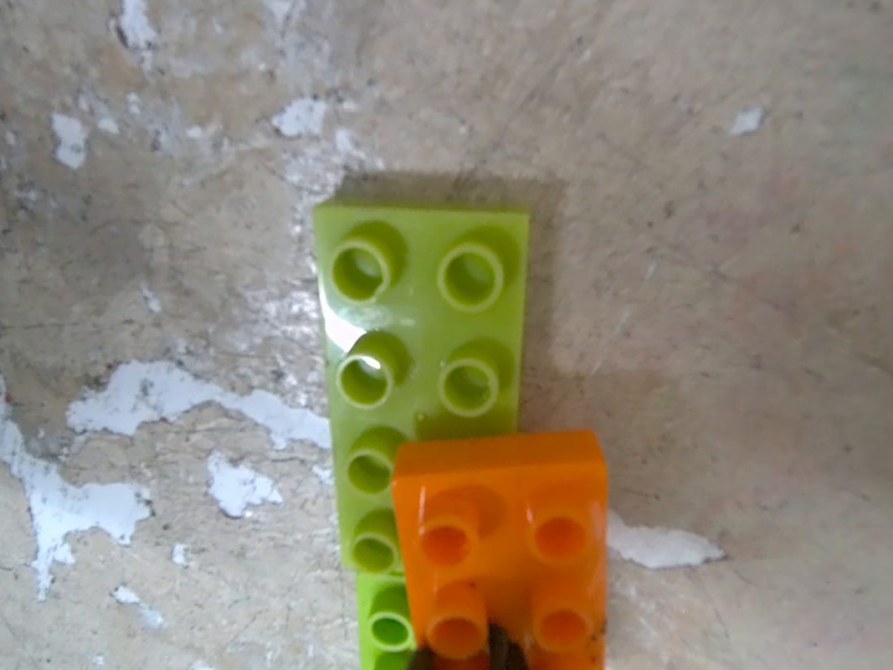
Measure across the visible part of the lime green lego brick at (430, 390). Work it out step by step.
Actual size ≈ 3.0 cm
Endpoints: (327, 386), (519, 395)
Size in pixels = √((519 - 327)² + (395 - 386)²) = 192 px
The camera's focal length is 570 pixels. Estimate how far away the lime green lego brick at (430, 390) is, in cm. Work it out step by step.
Depth = focal length · actual size / size in pixels = 570 · 3.0 / 192 = 8.9 cm
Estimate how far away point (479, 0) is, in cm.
7.8
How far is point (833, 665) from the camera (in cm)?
11.8
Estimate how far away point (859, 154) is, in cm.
8.1
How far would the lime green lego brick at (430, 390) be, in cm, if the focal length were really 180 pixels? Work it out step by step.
Depth = focal length · actual size / size in pixels = 180 · 3.0 / 192 = 2.8 cm
